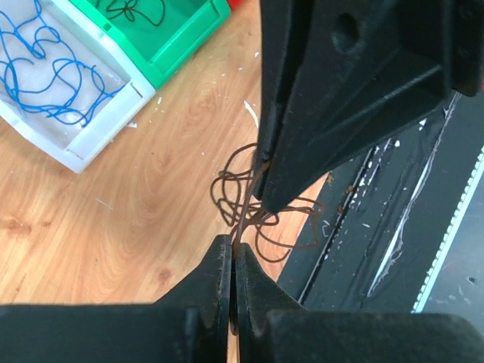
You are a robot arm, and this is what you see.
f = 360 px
Carrying the green bin at pixel x=159, y=27 to the white bin at pixel x=73, y=143 means a horizontal move to the left in the frame.
In this shot, the vertical image direction of the white bin at pixel x=73, y=143 with respect to the green bin at pixel x=159, y=27 is down.
